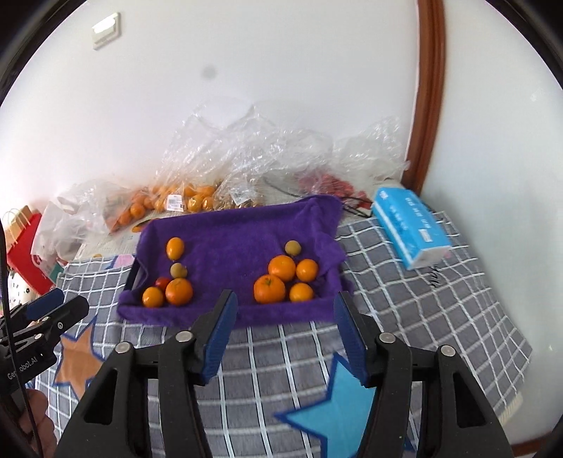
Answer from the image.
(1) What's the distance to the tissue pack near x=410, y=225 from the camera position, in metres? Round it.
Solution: 0.31 meters.
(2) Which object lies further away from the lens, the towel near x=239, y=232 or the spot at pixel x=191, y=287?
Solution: The towel near x=239, y=232.
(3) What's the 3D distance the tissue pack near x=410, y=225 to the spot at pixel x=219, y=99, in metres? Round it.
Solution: 0.46 meters.
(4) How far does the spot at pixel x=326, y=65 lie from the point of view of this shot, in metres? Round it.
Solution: 0.36 meters.
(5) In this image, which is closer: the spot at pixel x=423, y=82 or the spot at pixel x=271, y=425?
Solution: The spot at pixel x=271, y=425.
